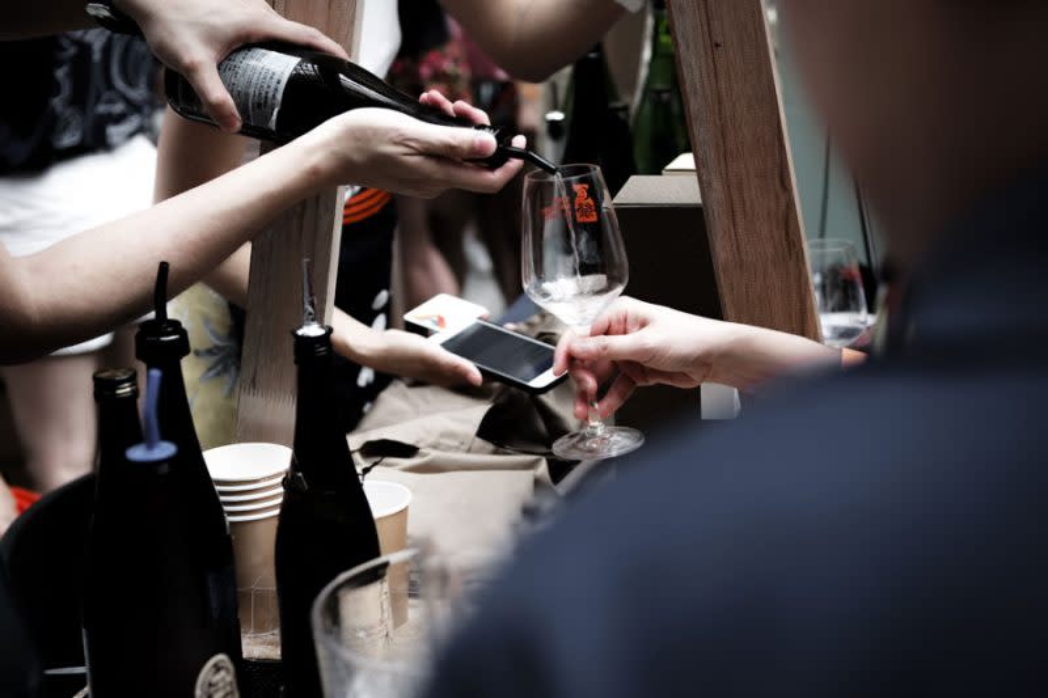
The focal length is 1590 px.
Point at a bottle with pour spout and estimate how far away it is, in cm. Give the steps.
Position in the image: (315, 500)
Endpoints: (307, 261), (311, 697)
Apparent span = sqrt((311 - 307)^2 + (697 - 261)^2) = 436 px
Actual span ≈ 29.7 cm
Depth = focal length * actual span / apparent span = 1590 * 29.7 / 436 = 108.3 cm
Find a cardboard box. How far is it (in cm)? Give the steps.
Position in the image: (667, 274)
Endpoints: (664, 423), (667, 177)
Apparent span = sqrt((667 - 664)^2 + (423 - 177)^2) = 246 px
Actual span ≈ 23.3 cm
Depth = focal length * actual span / apparent span = 1590 * 23.3 / 246 = 150.6 cm
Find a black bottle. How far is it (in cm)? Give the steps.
Position in the image: (190, 466)
Endpoints: (163, 262), (237, 663)
Apparent span = sqrt((237 - 163)^2 + (663 - 262)^2) = 408 px
Actual span ≈ 27.1 cm
Depth = focal length * actual span / apparent span = 1590 * 27.1 / 408 = 105.6 cm
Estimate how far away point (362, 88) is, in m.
1.332
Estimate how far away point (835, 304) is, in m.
1.717
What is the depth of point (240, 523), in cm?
113.1
